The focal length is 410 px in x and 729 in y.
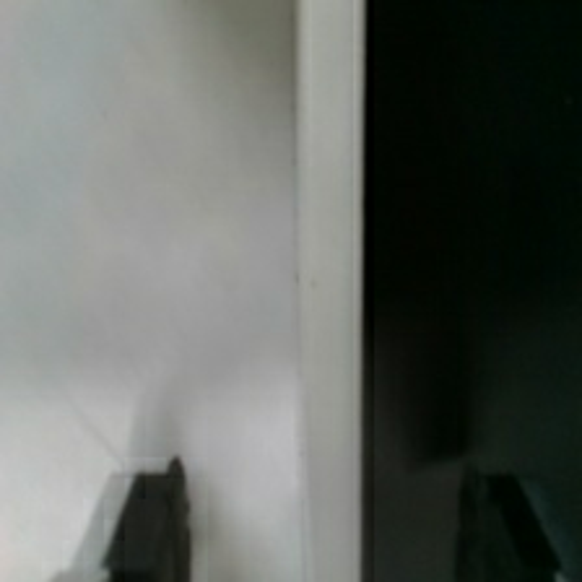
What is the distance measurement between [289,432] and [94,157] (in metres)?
0.05

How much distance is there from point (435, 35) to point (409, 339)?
0.102 feet

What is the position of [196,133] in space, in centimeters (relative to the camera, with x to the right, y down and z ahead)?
(-1.8, -1.6, 7.7)

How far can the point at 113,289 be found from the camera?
8.1 centimetres

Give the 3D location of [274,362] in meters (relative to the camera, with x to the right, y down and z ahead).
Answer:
(-0.004, 0.009, 0.086)

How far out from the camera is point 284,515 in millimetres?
92

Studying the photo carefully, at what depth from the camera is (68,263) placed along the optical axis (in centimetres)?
8.0

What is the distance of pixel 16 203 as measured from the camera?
77 millimetres

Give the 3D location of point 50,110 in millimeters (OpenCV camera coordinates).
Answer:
(-44, -18, 74)

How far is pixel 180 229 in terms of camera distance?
0.262ft

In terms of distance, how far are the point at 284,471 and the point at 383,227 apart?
0.124ft

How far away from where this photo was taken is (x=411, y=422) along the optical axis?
8.2 centimetres

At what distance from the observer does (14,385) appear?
8.3cm

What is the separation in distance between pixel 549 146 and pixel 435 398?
0.04 metres

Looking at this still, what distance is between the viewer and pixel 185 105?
7.6cm

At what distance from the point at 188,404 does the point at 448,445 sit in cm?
5.4

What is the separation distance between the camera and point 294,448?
0.09 m

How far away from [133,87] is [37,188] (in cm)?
2.1
